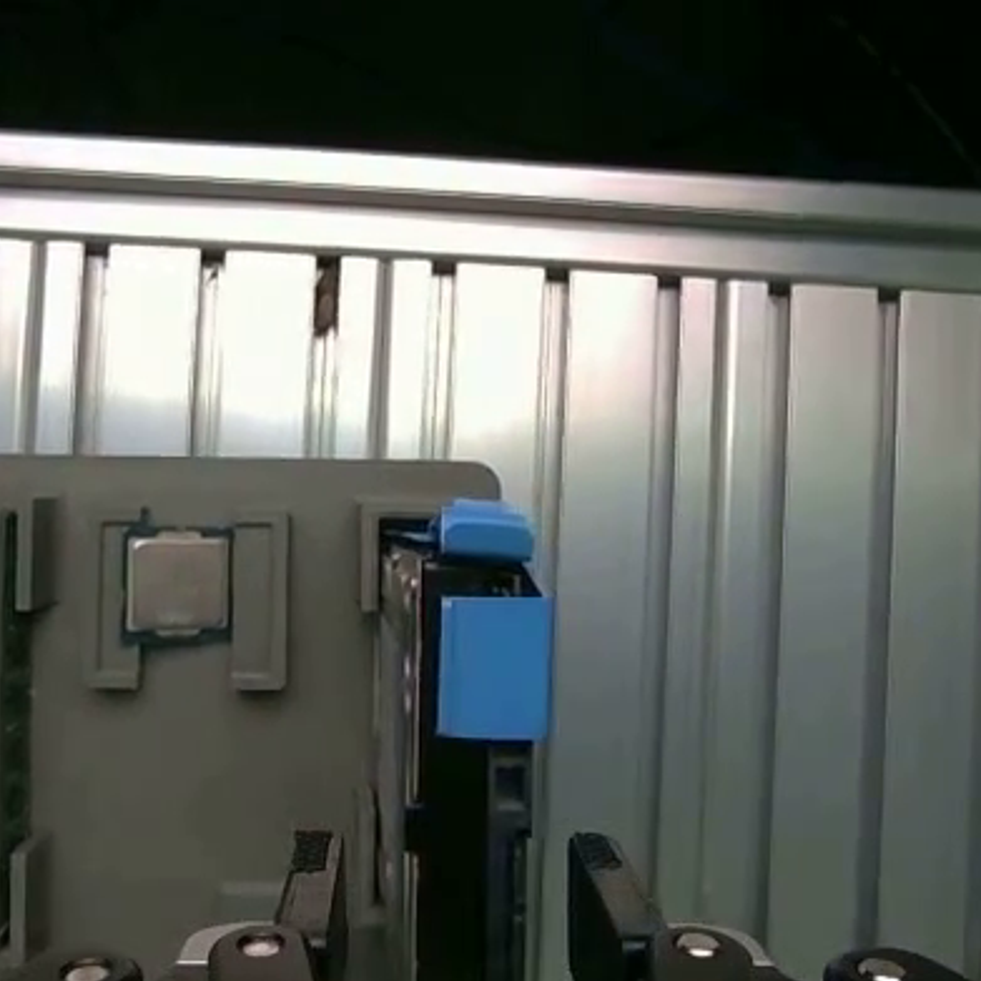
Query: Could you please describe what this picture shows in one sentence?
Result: A two-fingered black gripper is positioned over a grey holder containing a square metallic chip and a black part with bright blue pieces, all resting on a grooved metal surface.
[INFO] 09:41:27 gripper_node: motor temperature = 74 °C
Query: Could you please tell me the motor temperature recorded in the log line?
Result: The recorded motor temperature is 74 °C.
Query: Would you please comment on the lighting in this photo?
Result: Bright glare reflects off part of the metal surface, while the top of the photo is very dark.
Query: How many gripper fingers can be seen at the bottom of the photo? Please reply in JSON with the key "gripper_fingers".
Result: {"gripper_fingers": 2}
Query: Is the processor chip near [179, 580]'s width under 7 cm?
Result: yes
